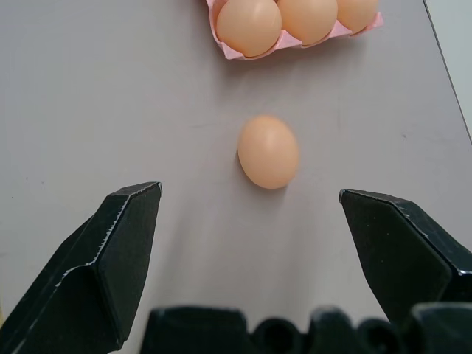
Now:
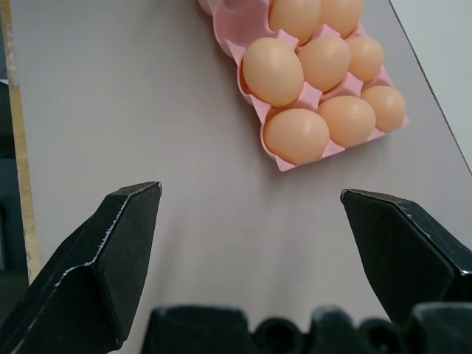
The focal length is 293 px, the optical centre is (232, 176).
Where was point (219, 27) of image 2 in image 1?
out of view
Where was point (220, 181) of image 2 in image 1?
[168, 72]
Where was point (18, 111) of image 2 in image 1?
out of view
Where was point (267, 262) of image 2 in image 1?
[211, 153]
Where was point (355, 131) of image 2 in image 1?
[314, 22]
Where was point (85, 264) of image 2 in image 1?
on the gripper
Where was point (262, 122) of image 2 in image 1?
[210, 7]
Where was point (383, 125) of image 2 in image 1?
[348, 20]
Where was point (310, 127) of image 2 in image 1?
[259, 10]
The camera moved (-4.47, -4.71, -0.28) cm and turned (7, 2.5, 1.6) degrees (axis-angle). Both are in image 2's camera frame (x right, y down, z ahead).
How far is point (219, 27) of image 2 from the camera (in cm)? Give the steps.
Match in image 1: out of view, so can't triangulate
Estimated depth ≈ 21.1 cm
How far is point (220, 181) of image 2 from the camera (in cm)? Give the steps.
Match in image 1: (168, 72)
Lens distortion: small
Without the rotation = (168, 72) rotated by (-7, -2.5, -1.6) degrees = (155, 112)
Disparity in y = 112 - 181 = -69 px
Pixels from centre = 112 - 176 = -64 px
Depth = (focal length · move down - pixels from centre · move ahead) / disparity = (293 · (-4.71) - (-64) · (-0.28)) / (-69) = (-1380.03 - 17.92) / (-69) = -1397.95 / (-69) = 20.3 cm
